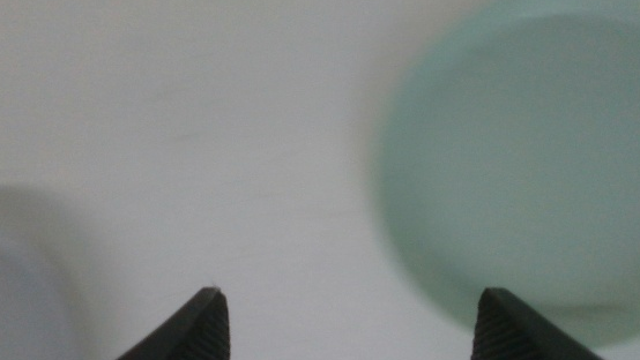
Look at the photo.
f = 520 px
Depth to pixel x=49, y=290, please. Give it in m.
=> 0.324
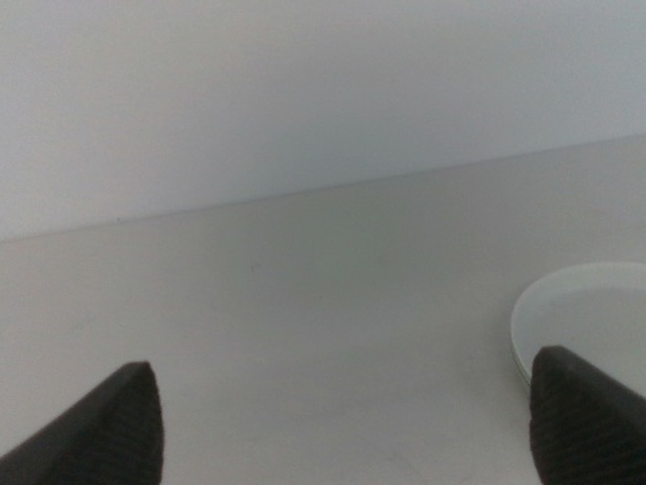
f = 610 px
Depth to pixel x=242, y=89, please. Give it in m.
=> 0.581
